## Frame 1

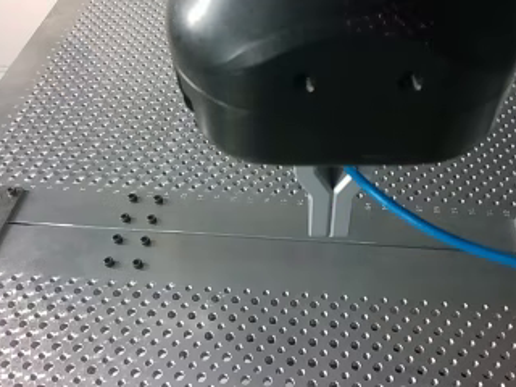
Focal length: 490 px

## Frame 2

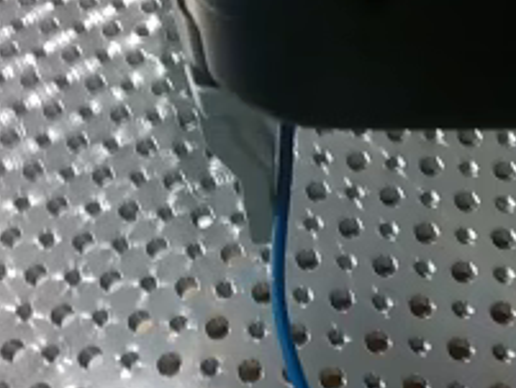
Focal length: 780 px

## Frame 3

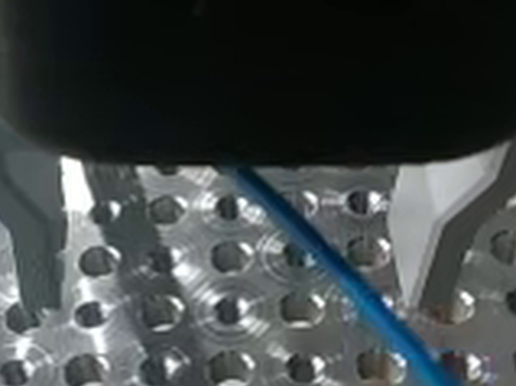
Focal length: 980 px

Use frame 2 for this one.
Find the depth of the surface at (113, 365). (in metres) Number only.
0.279
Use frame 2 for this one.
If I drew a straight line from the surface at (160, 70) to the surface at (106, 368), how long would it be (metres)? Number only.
0.127
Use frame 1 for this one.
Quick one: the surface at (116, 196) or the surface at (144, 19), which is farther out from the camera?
surface at (144, 19)
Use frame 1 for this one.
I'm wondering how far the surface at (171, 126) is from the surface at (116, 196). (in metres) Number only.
0.132
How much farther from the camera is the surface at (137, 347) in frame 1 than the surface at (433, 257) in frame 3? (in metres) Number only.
0.308
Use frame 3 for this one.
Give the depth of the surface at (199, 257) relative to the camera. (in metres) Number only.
0.208
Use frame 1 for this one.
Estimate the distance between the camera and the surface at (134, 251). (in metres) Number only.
0.537
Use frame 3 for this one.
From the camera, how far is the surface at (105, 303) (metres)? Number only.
0.201
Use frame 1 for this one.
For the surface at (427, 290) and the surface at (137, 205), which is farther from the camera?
surface at (137, 205)
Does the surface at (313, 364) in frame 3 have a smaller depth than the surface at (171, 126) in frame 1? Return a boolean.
True
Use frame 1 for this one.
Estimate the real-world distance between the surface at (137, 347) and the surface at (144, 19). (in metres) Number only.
0.591
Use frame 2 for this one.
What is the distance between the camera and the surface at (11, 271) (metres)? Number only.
0.305
